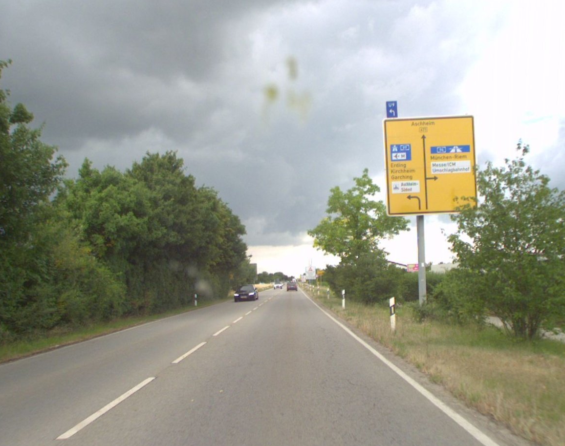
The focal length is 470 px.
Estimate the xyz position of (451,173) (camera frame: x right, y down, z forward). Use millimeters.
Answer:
(6227, -1750, 17838)

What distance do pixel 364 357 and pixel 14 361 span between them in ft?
27.1

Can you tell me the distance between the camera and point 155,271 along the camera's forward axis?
2657 centimetres

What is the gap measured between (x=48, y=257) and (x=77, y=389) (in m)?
9.20

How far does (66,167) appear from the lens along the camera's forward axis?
14.0 m

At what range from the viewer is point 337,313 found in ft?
68.1

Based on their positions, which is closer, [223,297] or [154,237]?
[154,237]

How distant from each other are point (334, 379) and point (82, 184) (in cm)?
1865

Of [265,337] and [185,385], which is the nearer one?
[185,385]

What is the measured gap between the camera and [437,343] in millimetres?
9609

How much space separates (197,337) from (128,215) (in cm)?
1071

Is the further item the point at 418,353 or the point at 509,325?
the point at 509,325

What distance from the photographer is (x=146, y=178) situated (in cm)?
2738

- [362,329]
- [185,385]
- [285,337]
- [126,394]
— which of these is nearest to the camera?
[126,394]

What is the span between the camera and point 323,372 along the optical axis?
762cm

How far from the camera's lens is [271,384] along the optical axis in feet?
22.4

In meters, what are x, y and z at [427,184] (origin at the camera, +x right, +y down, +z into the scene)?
(5.36, -1.33, 17.82)

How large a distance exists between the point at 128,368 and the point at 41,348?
5.65m

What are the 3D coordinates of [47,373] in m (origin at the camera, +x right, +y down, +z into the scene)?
(-4.46, 2.83, 8.69)

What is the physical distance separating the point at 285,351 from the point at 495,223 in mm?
4884

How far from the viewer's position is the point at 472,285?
30.7ft

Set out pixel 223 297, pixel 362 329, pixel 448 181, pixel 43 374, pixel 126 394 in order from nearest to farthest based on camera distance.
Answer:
1. pixel 126 394
2. pixel 43 374
3. pixel 362 329
4. pixel 448 181
5. pixel 223 297

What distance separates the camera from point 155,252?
24.7 meters
